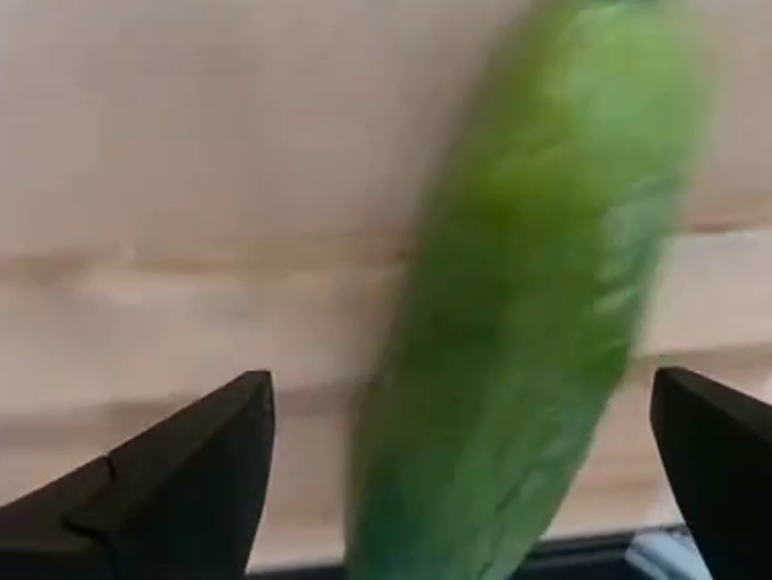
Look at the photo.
<question>Before approaching the cucumber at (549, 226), how far must I move horizontally and vertically to be lined up? Roughly is fine. Tell me briefly.</question>
<answer>1cm right and 3cm up.</answer>
<question>Range to the cucumber? Roughly is fine. Tell me briefly.</question>
<answer>Approximately 10cm.</answer>
